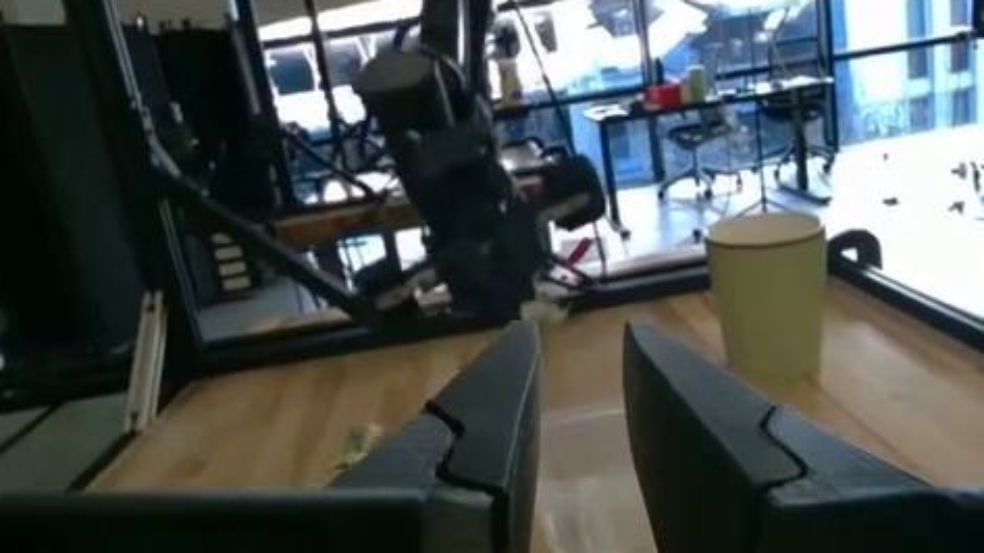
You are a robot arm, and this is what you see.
Query: depth from camera for the beige cup at <764, 246>
I need it in millimetres.
Result: Its depth is about 508 mm.
Query: Sideways adjustment for the beige cup at <764, 246>, in millimetres?
Result: 164 mm to the right, approximately.
